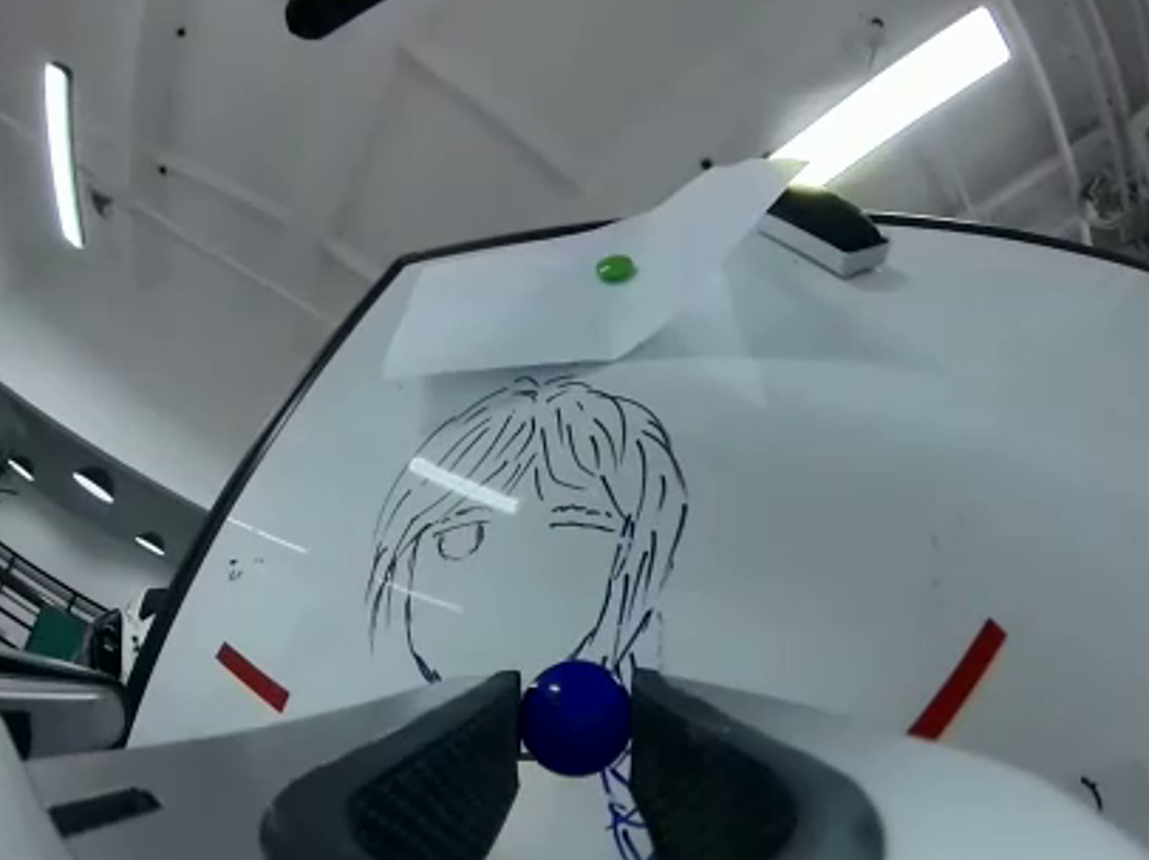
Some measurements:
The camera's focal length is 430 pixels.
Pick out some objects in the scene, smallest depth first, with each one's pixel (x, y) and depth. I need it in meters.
- whiteboard eraser: [822, 227], 0.274 m
- white paper sheet: [536, 301], 0.306 m

